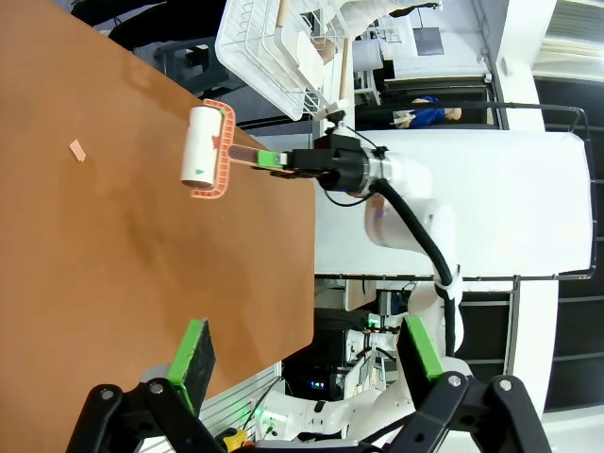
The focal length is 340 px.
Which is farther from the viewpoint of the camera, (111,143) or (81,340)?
(111,143)

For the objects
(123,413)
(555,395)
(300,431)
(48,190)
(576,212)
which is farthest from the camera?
(555,395)

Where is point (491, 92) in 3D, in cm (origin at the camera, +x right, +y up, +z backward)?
(200.1, 147.4, -302.3)

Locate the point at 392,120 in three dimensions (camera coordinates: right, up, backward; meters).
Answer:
(0.719, 0.885, -2.564)

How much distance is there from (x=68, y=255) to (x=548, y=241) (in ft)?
6.560

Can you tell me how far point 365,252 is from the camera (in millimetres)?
1686

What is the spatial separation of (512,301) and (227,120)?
325.9 cm

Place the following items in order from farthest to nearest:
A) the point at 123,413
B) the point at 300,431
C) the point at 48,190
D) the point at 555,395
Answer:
the point at 555,395, the point at 300,431, the point at 48,190, the point at 123,413

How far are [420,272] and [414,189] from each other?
1.133 metres

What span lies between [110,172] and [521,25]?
3.586 metres

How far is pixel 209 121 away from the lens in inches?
16.40

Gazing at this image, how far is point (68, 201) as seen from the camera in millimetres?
343

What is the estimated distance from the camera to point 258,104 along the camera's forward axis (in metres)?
2.305

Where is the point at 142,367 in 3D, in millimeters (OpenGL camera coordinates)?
(-235, -202, -443)

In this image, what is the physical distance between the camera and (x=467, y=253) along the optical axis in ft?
5.399

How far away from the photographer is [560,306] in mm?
2645

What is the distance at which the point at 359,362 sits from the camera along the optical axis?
193.2cm

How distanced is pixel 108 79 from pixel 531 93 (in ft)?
12.543

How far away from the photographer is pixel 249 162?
0.461 meters

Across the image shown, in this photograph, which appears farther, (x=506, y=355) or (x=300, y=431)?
(x=506, y=355)

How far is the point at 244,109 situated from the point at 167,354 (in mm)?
1928

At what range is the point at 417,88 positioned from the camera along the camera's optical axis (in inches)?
123.22

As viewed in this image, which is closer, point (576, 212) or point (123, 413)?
point (123, 413)
